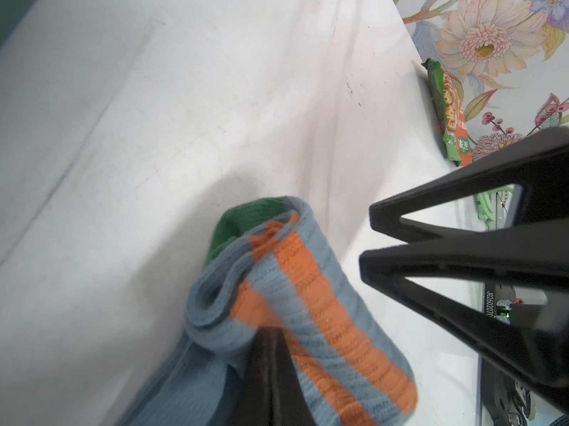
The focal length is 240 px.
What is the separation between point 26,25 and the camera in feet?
0.25

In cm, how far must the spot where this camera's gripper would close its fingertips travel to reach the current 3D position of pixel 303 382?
1.7

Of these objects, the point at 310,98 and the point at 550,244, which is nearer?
the point at 550,244

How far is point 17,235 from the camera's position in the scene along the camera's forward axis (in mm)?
66

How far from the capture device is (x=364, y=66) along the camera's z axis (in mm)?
248

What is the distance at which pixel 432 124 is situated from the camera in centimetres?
34.3

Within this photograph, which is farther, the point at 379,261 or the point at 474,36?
the point at 474,36

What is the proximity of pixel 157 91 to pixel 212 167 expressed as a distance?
0.127 feet

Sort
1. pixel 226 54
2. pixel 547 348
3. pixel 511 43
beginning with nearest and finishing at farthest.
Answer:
pixel 547 348 → pixel 226 54 → pixel 511 43

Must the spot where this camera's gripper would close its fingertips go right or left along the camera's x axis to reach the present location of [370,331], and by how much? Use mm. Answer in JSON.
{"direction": "right", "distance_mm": 39}

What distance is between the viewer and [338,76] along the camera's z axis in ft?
0.69

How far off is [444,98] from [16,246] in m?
0.43

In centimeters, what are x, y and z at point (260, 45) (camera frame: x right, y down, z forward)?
(-1.6, -10.2, 15.3)

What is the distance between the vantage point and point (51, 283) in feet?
0.22

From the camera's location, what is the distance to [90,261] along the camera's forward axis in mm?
75

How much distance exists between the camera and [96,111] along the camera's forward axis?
0.09 metres

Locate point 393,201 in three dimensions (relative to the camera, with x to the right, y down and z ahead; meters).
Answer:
(0.055, -0.006, 0.127)

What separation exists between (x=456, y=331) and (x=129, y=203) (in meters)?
0.14

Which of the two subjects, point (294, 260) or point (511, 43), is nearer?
point (294, 260)

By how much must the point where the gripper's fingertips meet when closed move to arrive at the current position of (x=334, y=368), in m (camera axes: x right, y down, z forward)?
(0.024, 0.004, -0.005)

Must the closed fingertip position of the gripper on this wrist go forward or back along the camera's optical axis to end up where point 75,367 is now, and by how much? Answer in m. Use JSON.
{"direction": "back", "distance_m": 0.027}

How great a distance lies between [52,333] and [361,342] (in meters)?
0.10

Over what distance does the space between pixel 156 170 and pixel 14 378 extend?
70 mm

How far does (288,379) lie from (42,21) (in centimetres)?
14.2

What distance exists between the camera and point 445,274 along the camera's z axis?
0.293 ft

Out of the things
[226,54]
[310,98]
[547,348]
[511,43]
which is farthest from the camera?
[511,43]

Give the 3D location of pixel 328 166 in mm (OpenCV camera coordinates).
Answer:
(30, -31, 170)
